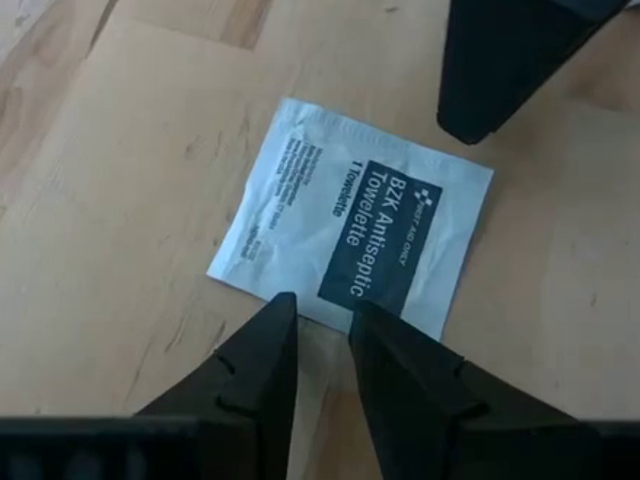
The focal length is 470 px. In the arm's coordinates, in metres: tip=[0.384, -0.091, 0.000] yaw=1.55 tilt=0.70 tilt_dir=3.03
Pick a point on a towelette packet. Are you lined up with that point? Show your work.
Towelette packet: pixel (352, 215)
Going straight down, the gripper lands at: (323, 319)
Error right in the image ≈ 0.006 m
Error up in the image ≈ 0.022 m
Image right, in the arm's axes = (cos(yaw), sin(yaw)) = (cos(1.55), sin(1.55)) = (0.021, 1.000)
Image up, in the arm's axes = (-sin(yaw), cos(yaw)) = (-1.000, 0.021)
Move = error right · image right + error up · image up = 0.006 · (0.021, 1.000) + 0.022 · (-1.000, 0.021) = (-0.022, 0.006) m
New position = tip + move = (0.384, -0.091) + (-0.022, 0.006) = (0.362, -0.085) m
Distance to move = √((-0.022)² + 0.006²) = 0.023 m
Lined up (within 0.02 m)? 0.023 ≥ 0.02, so no
